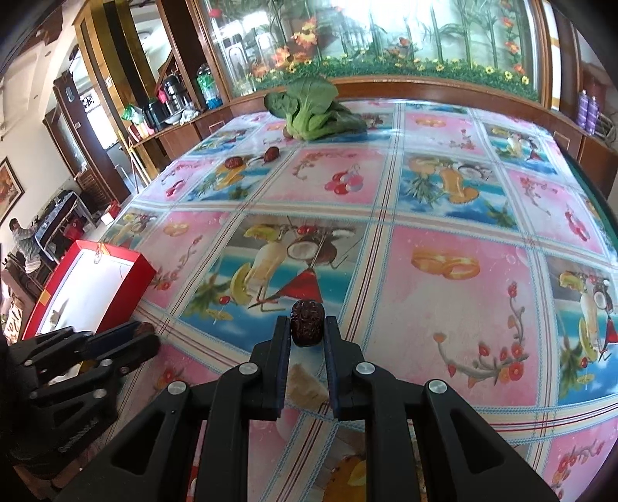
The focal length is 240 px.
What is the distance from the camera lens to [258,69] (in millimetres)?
987

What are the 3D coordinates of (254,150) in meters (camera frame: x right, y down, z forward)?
(-0.088, -0.186, 0.364)

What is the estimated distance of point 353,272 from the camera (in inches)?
6.50

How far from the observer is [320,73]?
93.1 cm

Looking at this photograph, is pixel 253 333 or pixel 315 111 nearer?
pixel 253 333

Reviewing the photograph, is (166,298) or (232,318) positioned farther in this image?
(166,298)

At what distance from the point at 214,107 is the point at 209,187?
1.247 metres

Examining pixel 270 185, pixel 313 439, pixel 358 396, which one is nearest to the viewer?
pixel 358 396

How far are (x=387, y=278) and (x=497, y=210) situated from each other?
141 mm

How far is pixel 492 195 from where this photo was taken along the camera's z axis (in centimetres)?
18.3

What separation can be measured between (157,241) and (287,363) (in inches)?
10.06

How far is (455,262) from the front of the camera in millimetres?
149

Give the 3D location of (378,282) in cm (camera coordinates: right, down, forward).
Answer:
(4.9, 1.4, 15.5)

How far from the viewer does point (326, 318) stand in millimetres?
118

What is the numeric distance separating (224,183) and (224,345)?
0.236m

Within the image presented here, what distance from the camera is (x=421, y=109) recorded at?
333 millimetres

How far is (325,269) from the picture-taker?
172 millimetres

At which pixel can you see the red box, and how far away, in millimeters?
(128, 286), 182 millimeters
